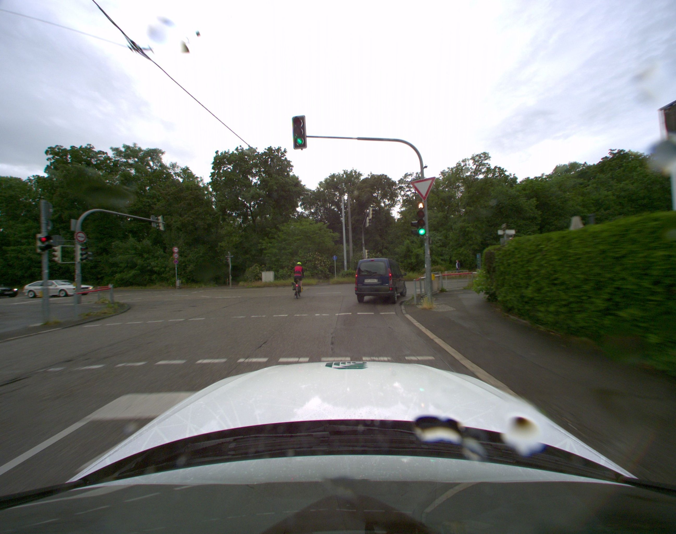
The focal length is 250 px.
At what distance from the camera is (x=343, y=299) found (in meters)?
11.6

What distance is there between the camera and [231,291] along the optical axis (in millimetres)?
18479

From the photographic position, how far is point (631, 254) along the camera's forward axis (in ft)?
10.8

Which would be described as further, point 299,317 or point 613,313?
point 299,317

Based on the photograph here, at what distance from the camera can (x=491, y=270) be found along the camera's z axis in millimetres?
7528

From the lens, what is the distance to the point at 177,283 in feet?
85.6

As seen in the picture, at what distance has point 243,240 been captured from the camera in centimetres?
3144

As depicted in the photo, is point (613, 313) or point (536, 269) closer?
point (613, 313)

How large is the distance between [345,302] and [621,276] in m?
8.01

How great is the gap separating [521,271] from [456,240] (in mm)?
29124

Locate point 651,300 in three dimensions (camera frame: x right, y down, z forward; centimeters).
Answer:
(381, 43, 313)

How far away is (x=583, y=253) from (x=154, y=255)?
38.6 m

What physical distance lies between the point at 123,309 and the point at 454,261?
102 feet

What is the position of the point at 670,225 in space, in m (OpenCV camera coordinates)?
(3.80, -0.46, 2.94)

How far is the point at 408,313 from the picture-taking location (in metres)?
7.73

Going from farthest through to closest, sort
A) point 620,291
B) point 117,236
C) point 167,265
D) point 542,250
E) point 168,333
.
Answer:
point 117,236, point 167,265, point 168,333, point 542,250, point 620,291

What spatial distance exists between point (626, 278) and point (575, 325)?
54.2 inches

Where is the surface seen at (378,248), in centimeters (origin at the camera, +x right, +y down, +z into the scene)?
(499, -228, 3510)

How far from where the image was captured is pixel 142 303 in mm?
13476

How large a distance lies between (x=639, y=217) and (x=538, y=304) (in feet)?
7.58

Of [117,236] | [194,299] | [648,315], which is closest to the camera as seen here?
[648,315]

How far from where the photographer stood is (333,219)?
221 ft

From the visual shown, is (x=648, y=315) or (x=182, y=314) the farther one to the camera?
(x=182, y=314)
